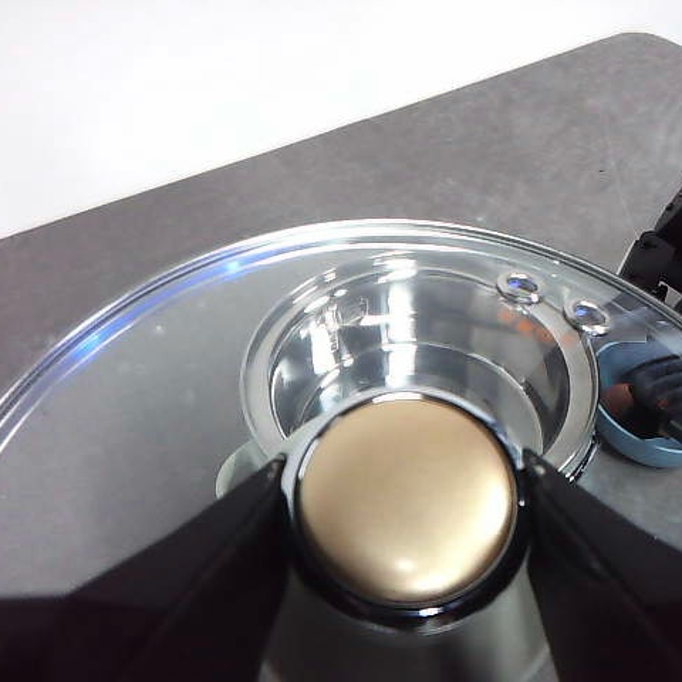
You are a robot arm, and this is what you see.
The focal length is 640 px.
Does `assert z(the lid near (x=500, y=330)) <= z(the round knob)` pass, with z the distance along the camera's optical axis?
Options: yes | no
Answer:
no
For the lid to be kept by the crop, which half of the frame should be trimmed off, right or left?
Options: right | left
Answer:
left
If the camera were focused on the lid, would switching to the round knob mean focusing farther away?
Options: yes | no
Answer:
no
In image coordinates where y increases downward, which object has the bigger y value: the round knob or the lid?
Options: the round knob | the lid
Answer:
the round knob
